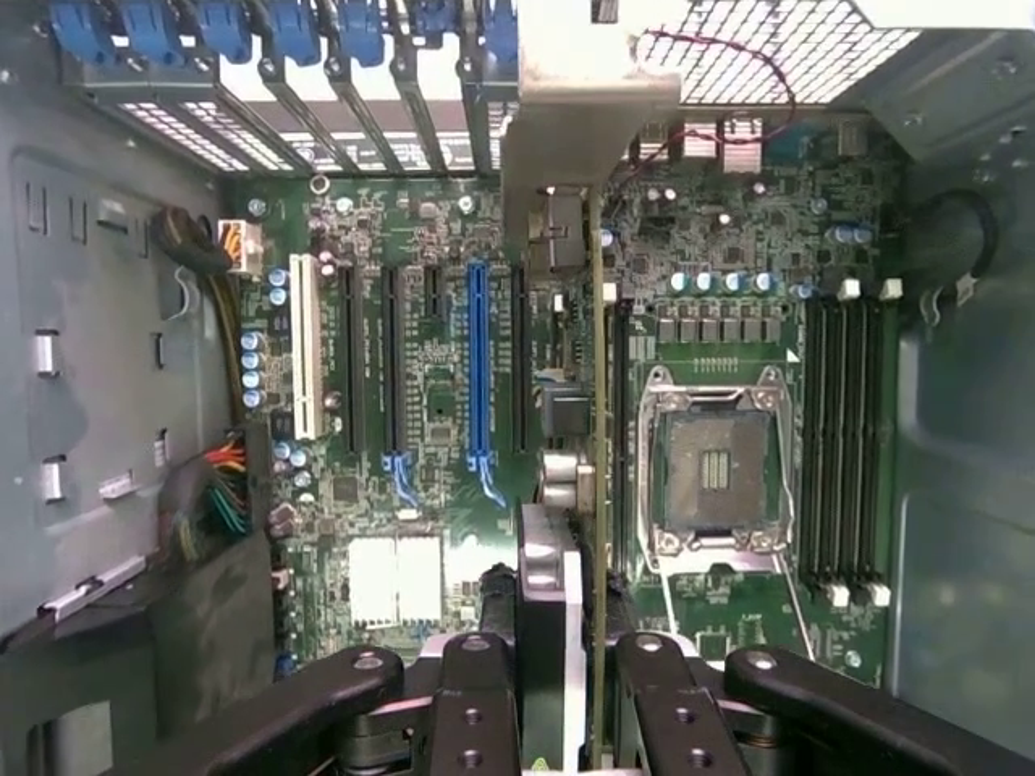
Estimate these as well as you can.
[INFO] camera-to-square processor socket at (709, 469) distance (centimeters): 31.3
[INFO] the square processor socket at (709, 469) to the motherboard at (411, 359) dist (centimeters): 15.5
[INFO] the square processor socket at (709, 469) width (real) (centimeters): 5.4
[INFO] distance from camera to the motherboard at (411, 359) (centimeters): 30.8
